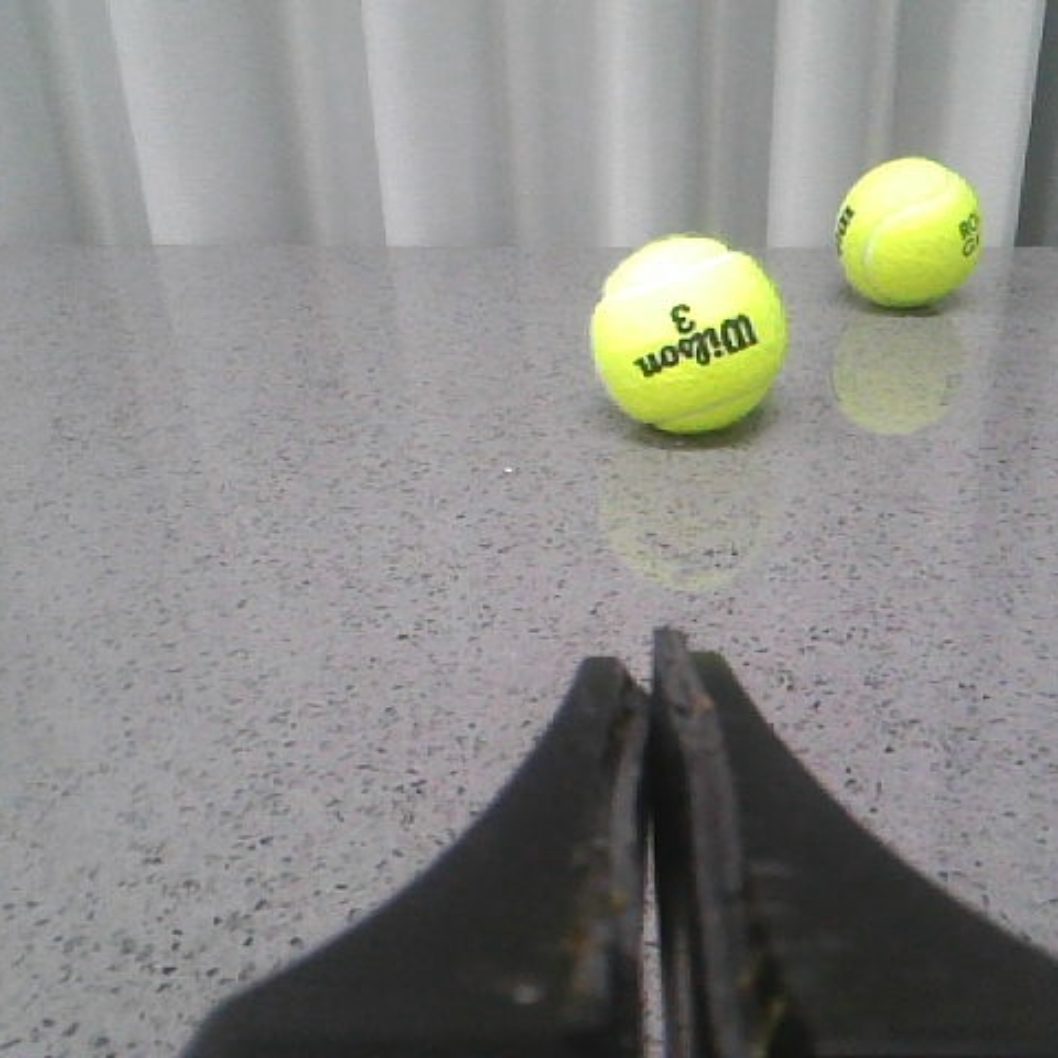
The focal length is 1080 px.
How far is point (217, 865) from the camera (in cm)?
20.3
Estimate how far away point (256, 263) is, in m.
0.61
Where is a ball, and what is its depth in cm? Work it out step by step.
Pixel: (691, 314)
Endpoints: (688, 236), (688, 433)
Size in the image = 433 - 236 = 197 px
Physical size ≈ 6.6 cm
Depth = focal length × physical size / size in the image = 1080 × 6.6 / 197 = 36.2 cm
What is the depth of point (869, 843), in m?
0.08
